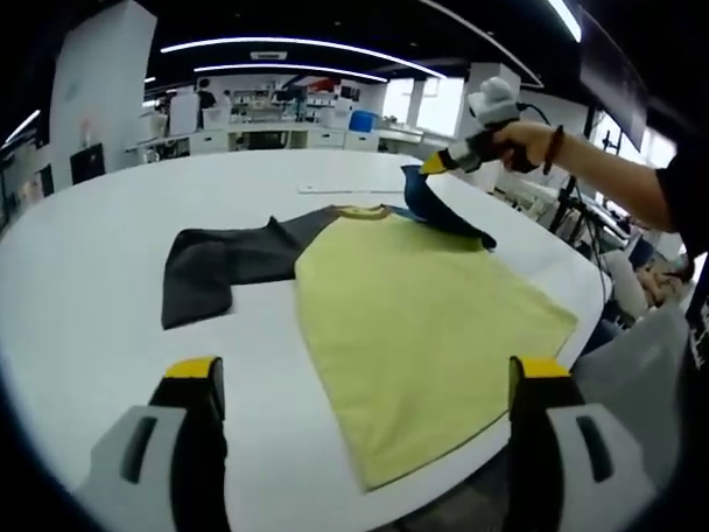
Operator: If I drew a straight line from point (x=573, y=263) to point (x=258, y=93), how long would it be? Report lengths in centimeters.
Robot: 673.6 cm.
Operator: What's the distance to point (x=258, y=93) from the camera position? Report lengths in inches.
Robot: 185.6 in.
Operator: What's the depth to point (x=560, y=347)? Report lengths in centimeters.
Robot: 23.5 cm.
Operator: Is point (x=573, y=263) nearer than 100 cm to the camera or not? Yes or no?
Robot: Yes.
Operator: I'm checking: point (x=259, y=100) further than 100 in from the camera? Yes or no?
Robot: Yes.
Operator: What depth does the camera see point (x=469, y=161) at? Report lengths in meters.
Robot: 0.302 m.
